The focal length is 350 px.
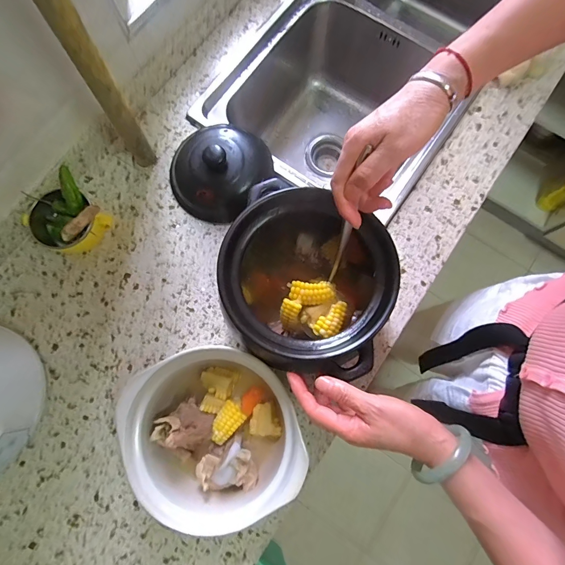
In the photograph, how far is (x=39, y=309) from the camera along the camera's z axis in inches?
21.40

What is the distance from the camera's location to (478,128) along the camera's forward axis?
2.002 ft

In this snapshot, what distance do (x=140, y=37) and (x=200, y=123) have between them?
152mm

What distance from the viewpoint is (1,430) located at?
412mm

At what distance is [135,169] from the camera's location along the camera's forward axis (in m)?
0.591

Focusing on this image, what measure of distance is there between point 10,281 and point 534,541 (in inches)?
28.77

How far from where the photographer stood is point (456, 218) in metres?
0.575

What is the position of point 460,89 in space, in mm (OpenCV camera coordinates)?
(148, -160, 287)

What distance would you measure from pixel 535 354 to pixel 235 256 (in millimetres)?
325

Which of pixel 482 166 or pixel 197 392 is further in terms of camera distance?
pixel 482 166

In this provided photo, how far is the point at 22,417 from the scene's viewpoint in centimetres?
44.4

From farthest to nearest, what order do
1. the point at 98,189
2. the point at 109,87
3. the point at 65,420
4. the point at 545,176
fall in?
1. the point at 545,176
2. the point at 98,189
3. the point at 65,420
4. the point at 109,87

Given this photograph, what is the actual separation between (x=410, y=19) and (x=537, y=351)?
97.1 cm

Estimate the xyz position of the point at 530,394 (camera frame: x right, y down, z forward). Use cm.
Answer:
(23.3, 10.5, 32.4)

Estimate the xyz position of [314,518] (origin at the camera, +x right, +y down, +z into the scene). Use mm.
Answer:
(110, 801, 1173)

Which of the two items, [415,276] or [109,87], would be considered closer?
[109,87]

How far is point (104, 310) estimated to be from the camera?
543 millimetres

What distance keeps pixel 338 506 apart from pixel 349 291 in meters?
1.007

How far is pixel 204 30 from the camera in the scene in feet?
2.070

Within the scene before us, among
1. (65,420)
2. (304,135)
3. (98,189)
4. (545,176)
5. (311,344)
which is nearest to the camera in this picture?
(311,344)

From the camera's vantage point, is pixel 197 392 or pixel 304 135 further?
pixel 304 135

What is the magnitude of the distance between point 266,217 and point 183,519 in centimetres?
36.7

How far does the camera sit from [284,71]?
33.71 inches
